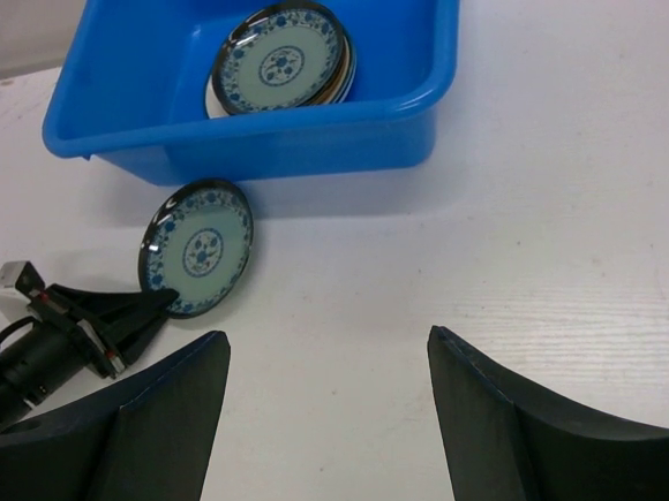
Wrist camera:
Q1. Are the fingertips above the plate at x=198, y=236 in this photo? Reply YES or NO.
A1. NO

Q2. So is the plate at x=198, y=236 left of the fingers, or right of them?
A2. left

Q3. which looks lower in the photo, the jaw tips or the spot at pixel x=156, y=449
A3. the spot at pixel x=156, y=449

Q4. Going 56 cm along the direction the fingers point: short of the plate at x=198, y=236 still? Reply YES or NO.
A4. NO

